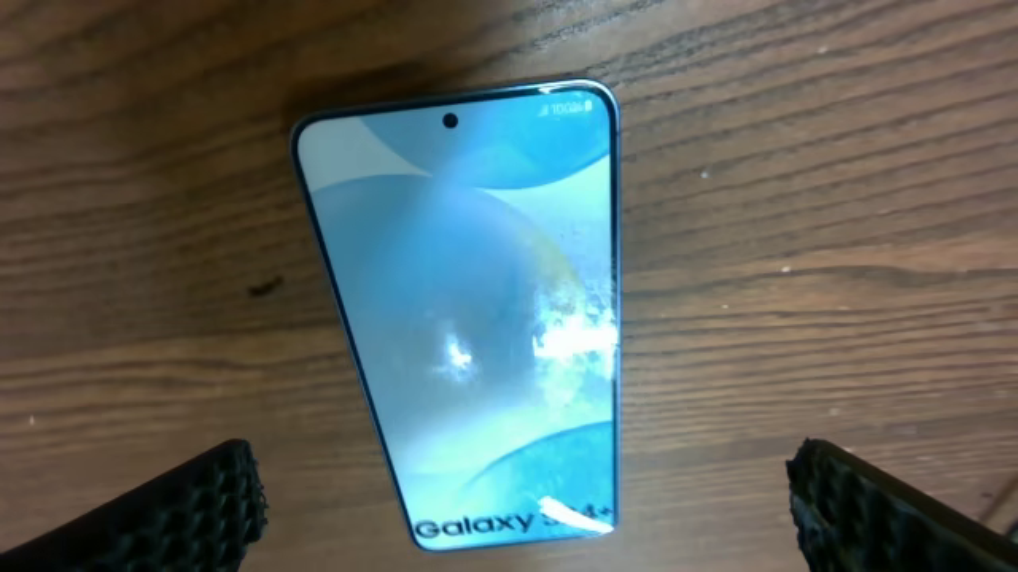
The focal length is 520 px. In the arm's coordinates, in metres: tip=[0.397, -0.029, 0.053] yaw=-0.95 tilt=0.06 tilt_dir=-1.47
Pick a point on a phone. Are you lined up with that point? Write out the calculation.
Phone: at (462, 183)
Where the gripper would land: (498, 322)
Error right in the picture ~ -0.009 m
Error up in the picture ~ 0.039 m
Picture right, in the arm's axes = (cos(yaw), sin(yaw)) = (cos(-0.95), sin(-0.95)) = (0.582, -0.813)
Picture up, in the arm's axes = (-sin(yaw), cos(yaw)) = (0.813, 0.582)
Move = error right * picture right + error up * picture up = -0.009 * (0.582, -0.813) + 0.039 * (0.813, 0.582) = (0.026, 0.030) m
Target = tip + move = (0.397, -0.029) + (0.026, 0.030) = (0.423, 0.001) m
Length of the move = sqrt(0.026**2 + 0.030**2) = 0.040 m
Lined up (within 0.02 m)? 0.040 >= 0.02, so no
